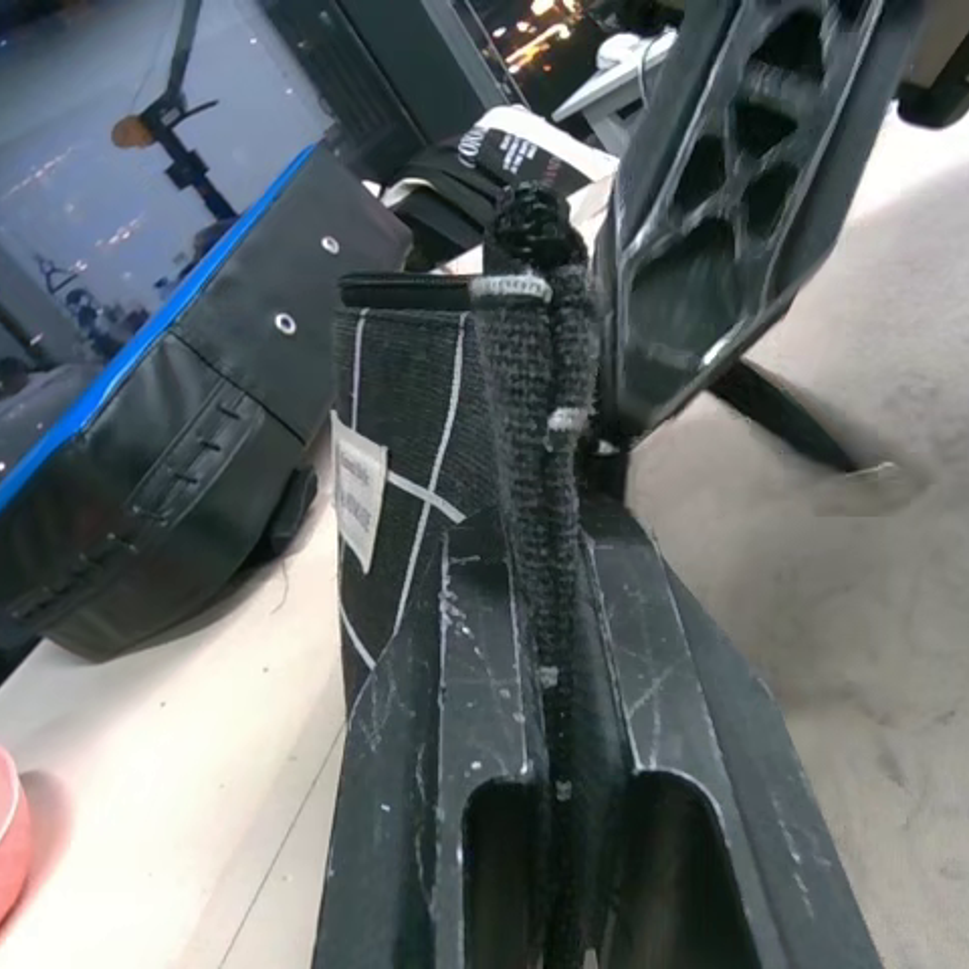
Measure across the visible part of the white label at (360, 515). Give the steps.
Real span ≈ 2.6 cm
Opposite edges: (359, 434), (362, 569)
Span in pixels = √((362 − 359)² + (569 − 434)²) = 135 px
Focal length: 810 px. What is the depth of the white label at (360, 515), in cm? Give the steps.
Depth = focal length × real span / span in pixels = 810 × 2.6 / 135 = 15.6 cm
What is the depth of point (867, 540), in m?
0.190
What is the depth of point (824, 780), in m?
0.152
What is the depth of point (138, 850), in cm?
29.3
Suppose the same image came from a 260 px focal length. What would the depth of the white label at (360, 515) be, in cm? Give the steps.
Depth = focal length × real span / span in pixels = 260 × 2.6 / 135 = 5.0 cm
